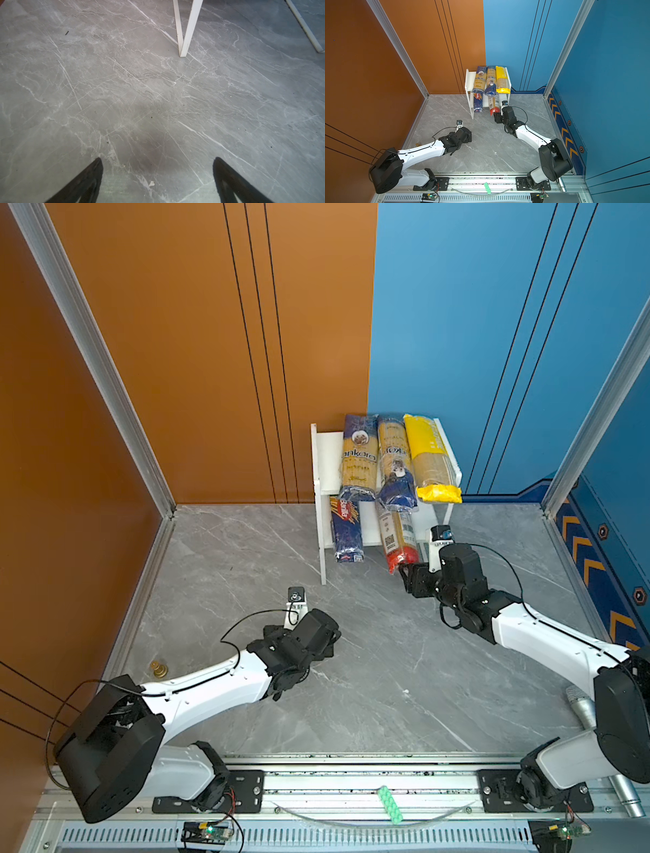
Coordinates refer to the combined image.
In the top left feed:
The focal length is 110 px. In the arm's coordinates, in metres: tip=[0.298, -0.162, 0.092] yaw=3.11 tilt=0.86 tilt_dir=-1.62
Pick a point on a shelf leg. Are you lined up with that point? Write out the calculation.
Shelf leg: at (187, 26)
Spot straight below the gripper: (156, 158)
Error right in the image: about 0.047 m
Error up in the image: about 0.168 m
Image right, in the arm's axes = (cos(yaw), sin(yaw)) = (cos(3.11), sin(3.11)) = (-1.000, 0.032)
Image up, in the arm's axes = (-sin(yaw), cos(yaw)) = (-0.032, -1.000)
Move = error right * image right + error up * image up = 0.047 * (-1.000, 0.032) + 0.168 * (-0.032, -1.000) = (-0.052, -0.166) m
Goal = tip + move = (0.298, -0.162) + (-0.052, -0.166) = (0.246, -0.328) m
Distance to move = sqrt((-0.052)^2 + (-0.166)^2) = 0.174 m
Lined up (within 0.02 m)? 0.174 >= 0.02, so no
